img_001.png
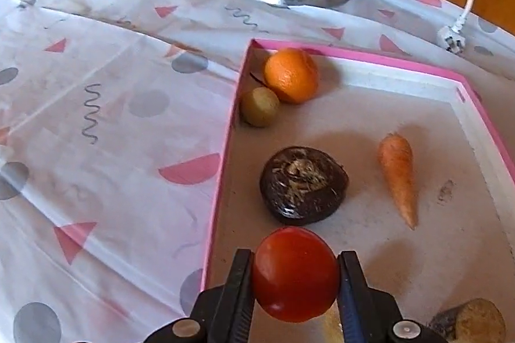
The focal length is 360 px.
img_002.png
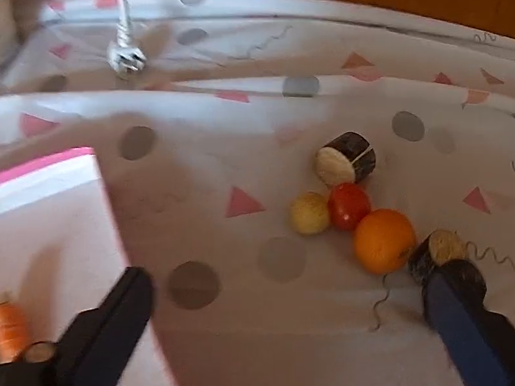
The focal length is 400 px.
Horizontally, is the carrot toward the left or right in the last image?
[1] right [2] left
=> 2
